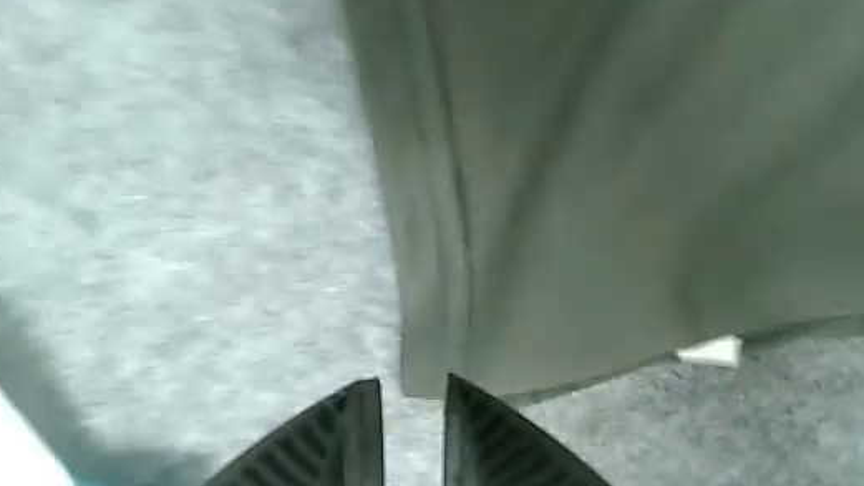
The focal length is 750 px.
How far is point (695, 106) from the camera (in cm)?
17.5
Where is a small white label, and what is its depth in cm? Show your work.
Pixel: (707, 354)
Opposite edges: (677, 351), (742, 351)
Size in the image = 742 - 677 = 65 px
Real size ~ 1.7 cm
Distance from the camera = focal length * real size / size in the image = 750 * 1.7 / 65 = 19.6 cm
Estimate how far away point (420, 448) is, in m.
0.208
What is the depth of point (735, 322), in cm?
19.4
